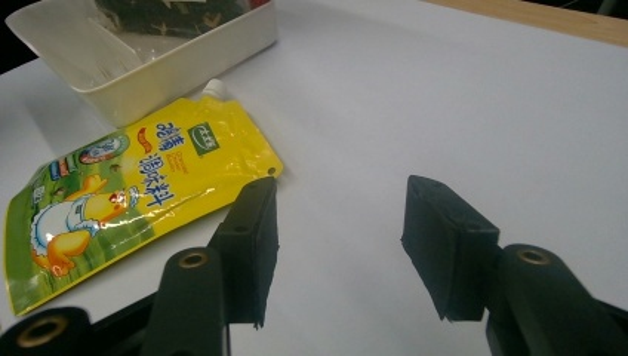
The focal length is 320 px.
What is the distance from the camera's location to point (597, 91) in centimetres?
25.8

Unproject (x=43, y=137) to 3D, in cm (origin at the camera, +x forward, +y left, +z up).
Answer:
(33.3, 28.1, 4.4)

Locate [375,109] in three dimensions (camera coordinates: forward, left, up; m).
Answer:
(0.285, -0.056, 0.062)

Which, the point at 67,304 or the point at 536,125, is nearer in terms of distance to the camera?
the point at 67,304

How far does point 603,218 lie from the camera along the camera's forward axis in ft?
0.633

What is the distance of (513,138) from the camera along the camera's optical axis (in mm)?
242

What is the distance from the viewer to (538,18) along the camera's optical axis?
357 mm

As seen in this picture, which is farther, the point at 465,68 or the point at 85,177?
the point at 465,68

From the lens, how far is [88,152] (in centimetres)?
27.7

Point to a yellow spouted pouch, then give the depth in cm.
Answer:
(126, 196), 23.3 cm

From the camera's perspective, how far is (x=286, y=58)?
1.170 feet

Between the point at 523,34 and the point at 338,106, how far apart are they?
8.12 inches

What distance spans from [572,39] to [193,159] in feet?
1.202

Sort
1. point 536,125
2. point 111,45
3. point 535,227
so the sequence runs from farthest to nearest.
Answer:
point 111,45
point 536,125
point 535,227

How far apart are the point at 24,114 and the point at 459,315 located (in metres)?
0.477

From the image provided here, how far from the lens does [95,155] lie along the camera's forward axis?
0.270 meters

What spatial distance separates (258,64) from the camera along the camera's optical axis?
14.06 inches

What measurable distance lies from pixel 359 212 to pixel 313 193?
0.123ft
